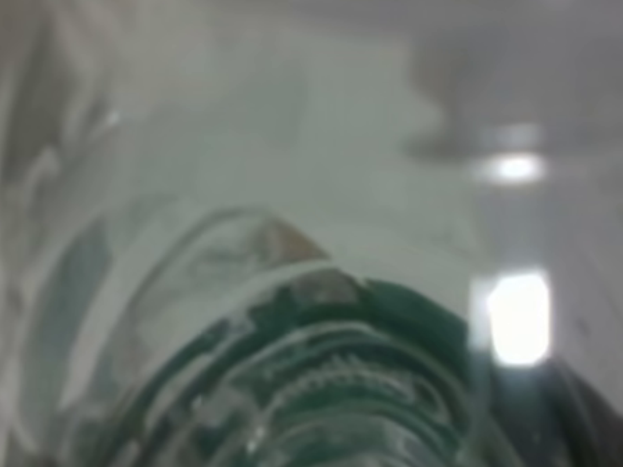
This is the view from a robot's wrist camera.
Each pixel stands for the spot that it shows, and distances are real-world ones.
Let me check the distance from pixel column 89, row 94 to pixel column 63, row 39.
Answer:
18 mm
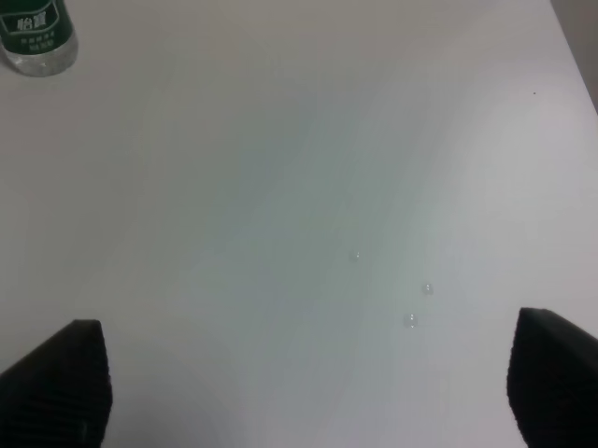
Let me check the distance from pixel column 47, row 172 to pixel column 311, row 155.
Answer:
192 mm
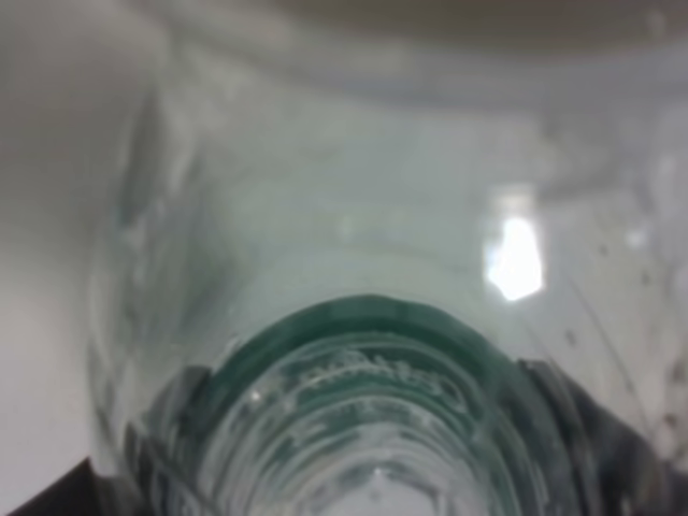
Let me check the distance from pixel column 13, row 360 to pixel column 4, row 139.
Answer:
71 mm
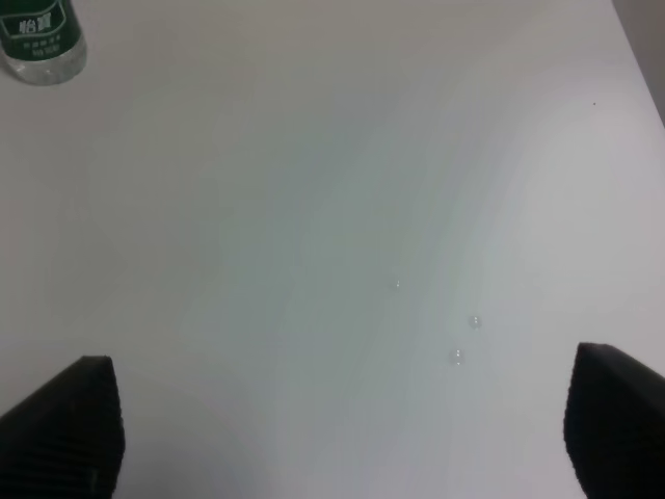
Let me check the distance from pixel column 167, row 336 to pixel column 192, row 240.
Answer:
67 mm
